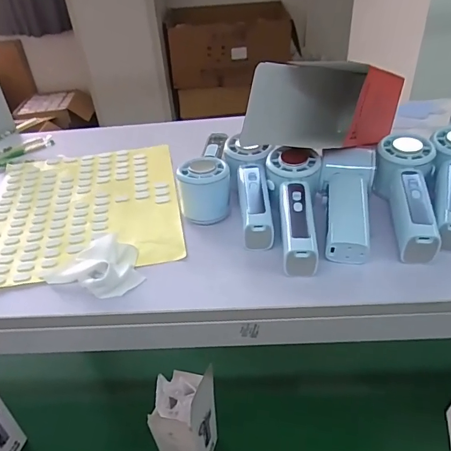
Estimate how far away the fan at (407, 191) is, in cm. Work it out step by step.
Edges: (401, 134), (409, 263)
Real size ~ 13.6 cm
Apparent size = sqrt((409 - 401)**2 + (263 - 134)**2) = 129 px
Focal length ~ 420 px
Depth = focal length * real size / apparent size = 420 * 13.6 / 129 = 44.3 cm
